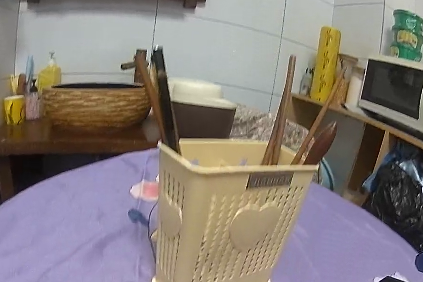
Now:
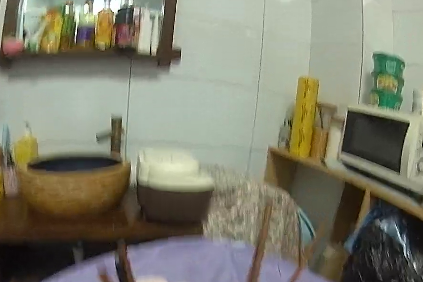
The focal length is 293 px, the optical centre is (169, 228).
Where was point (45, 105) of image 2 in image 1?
[71, 38]
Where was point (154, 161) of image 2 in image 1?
[177, 81]
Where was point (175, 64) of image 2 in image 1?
[200, 6]
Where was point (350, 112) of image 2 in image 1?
[371, 60]
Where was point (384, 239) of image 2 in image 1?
[403, 177]
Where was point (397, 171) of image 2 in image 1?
[415, 117]
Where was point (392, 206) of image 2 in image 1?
[411, 146]
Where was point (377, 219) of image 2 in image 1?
[397, 161]
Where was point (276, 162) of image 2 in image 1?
[297, 108]
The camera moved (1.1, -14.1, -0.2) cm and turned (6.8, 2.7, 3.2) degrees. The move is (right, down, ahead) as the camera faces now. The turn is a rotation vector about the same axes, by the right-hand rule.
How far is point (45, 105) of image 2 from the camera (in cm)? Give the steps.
Match in image 1: (71, 38)
Lens distortion: too large to triangulate
Depth ≈ 104.3 cm
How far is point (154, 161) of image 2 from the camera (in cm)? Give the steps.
Match in image 1: (177, 81)
Lens distortion: too large to triangulate
Depth ≈ 82.2 cm
